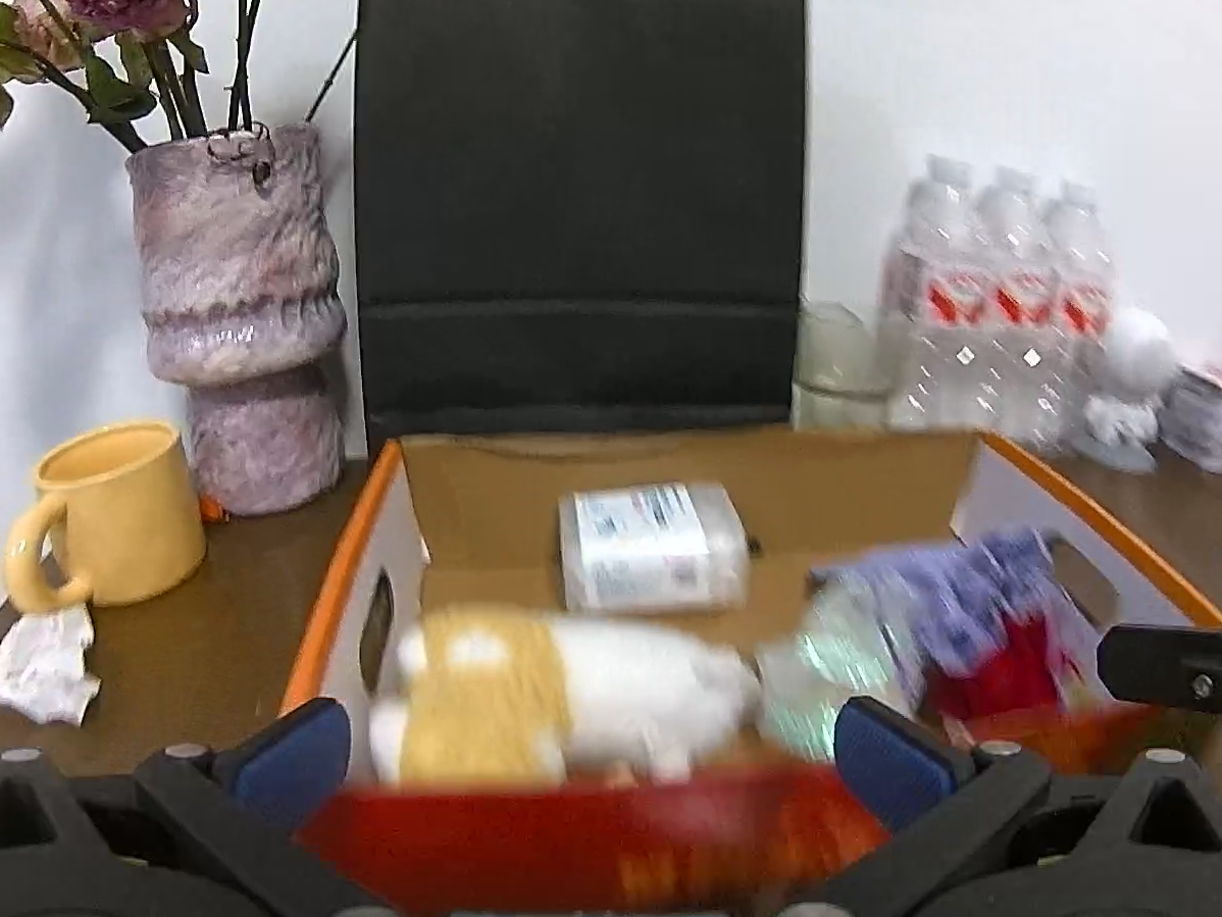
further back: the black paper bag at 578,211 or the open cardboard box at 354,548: black paper bag
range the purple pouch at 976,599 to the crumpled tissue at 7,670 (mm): 424
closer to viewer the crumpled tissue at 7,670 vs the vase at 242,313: crumpled tissue
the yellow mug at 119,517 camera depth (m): 0.35
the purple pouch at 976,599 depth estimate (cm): 25
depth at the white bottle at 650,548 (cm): 34
